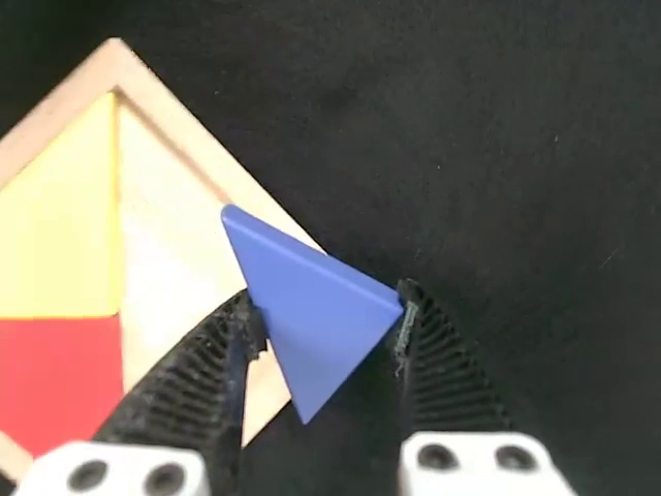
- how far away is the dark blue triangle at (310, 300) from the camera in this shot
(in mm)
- 121 mm.
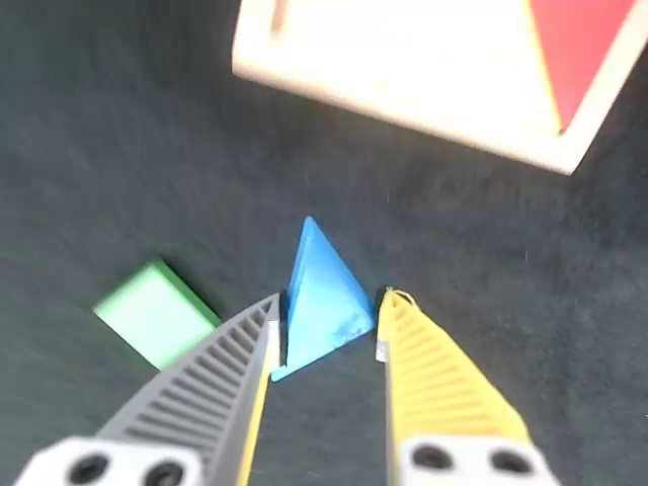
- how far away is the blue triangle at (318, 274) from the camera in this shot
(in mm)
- 122 mm.
